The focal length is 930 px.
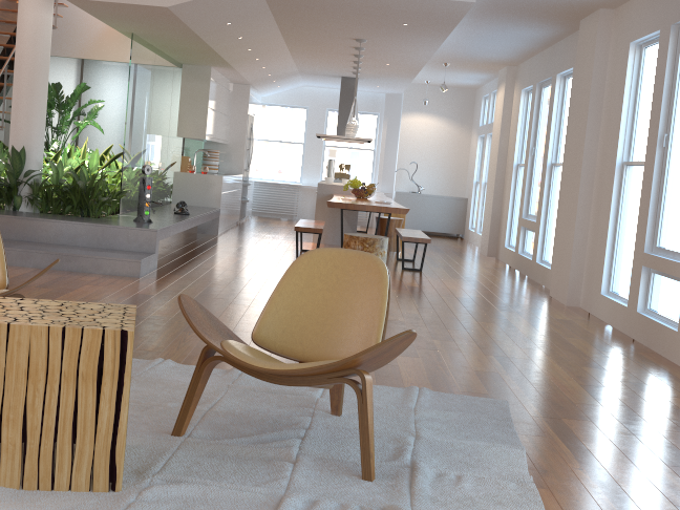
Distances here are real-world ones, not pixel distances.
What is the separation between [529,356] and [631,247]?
2.10m

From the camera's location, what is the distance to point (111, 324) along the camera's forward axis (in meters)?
2.93

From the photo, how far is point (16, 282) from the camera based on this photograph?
271 inches

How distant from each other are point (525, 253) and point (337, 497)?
8.91 meters

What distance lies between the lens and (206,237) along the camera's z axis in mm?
12145

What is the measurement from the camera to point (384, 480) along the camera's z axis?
129 inches

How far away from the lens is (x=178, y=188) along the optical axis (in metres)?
12.6

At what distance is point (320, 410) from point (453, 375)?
1.28 meters

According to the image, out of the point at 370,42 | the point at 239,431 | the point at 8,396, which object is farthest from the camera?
the point at 370,42

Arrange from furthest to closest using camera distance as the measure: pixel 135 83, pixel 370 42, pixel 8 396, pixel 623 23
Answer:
pixel 370 42 → pixel 135 83 → pixel 623 23 → pixel 8 396

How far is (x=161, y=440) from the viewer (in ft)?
11.3

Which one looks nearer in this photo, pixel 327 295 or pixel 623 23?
pixel 327 295

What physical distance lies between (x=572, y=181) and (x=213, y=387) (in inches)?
215

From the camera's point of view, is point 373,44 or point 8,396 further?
point 373,44

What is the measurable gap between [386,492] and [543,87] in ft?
29.8

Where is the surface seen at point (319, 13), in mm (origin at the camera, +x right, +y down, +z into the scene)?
(-197, -2317, 8872)

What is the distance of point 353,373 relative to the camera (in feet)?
10.9

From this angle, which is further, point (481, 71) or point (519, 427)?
point (481, 71)

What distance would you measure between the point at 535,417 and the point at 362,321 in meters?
1.17

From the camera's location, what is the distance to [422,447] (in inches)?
145

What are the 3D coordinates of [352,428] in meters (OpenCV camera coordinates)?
(0.05, 0.72, 3.87)

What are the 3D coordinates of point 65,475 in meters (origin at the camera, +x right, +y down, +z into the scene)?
(-0.85, 0.68, 2.87)

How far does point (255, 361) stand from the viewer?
3305 millimetres
